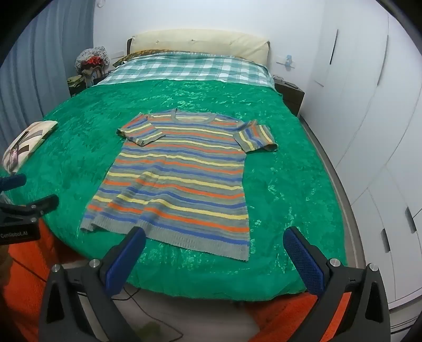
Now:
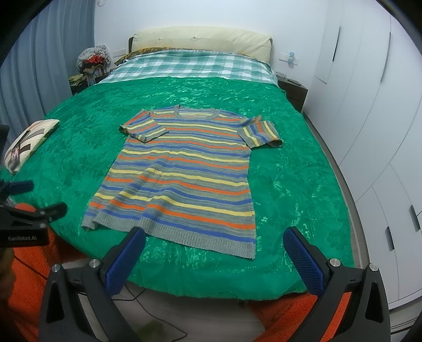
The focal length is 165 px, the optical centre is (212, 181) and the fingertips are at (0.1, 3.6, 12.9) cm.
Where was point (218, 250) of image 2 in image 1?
[213, 252]
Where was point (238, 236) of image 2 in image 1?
[232, 239]
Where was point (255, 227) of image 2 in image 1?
[249, 230]
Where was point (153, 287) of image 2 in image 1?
[150, 288]
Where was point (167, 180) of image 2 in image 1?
[163, 184]
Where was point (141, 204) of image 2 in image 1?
[138, 207]
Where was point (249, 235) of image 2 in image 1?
[243, 237]
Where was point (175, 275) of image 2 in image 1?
[171, 276]
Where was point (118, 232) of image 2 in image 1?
[116, 234]
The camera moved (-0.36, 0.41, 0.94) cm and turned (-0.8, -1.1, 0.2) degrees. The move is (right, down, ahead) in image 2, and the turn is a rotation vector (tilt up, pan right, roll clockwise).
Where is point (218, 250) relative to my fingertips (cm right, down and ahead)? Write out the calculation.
Same point in image 1: (213, 252)
Lens distortion: small
Without the rotation = (213, 252) rotated by (0.8, 1.1, -0.2) degrees = (216, 249)
Parallax in x = 216 − 218 = -2 px, too small to triangulate
Depth ≈ 27.0 cm
Right of the camera ≈ 1.0 cm
Down from the camera ≈ 12.1 cm
Offset = (right, down, depth) − fingertips = (1.0, 12.1, 27.0) − (0.1, 3.6, 12.9) = (0.9, 8.5, 14.1) cm
Would closing now pinch that exact spot? no
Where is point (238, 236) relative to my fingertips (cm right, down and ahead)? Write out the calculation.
Same point in image 1: (232, 239)
Lens distortion: small
Without the rotation = (232, 239) rotated by (0.8, 1.1, -0.2) degrees = (235, 236)
Parallax in x = 235 − 238 = -3 px, too small to triangulate
Depth ≈ 29.1 cm
Right of the camera ≈ 4.7 cm
Down from the camera ≈ 10.3 cm
Offset = (right, down, depth) − fingertips = (4.7, 10.3, 29.1) − (0.1, 3.6, 12.9) = (4.6, 6.7, 16.2) cm
Would closing now pinch that exact spot? no
